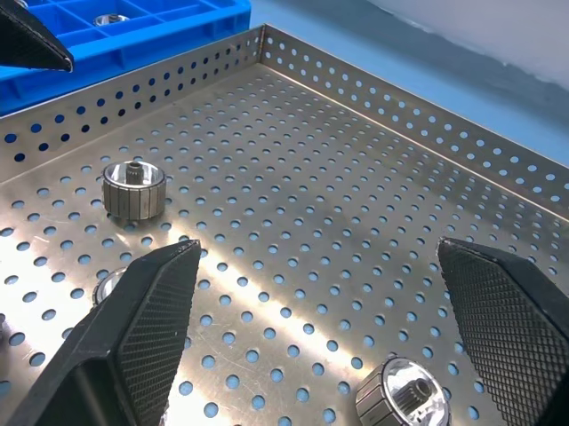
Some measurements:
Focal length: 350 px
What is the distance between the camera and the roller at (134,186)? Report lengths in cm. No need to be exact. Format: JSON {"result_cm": 21}
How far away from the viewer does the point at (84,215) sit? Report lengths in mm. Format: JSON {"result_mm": 225}
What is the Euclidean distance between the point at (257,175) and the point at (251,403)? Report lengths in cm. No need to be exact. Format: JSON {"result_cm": 17}
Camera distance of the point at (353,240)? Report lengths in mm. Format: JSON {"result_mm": 258}
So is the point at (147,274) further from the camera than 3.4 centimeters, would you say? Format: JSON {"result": true}
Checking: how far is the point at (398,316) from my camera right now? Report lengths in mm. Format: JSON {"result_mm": 221}
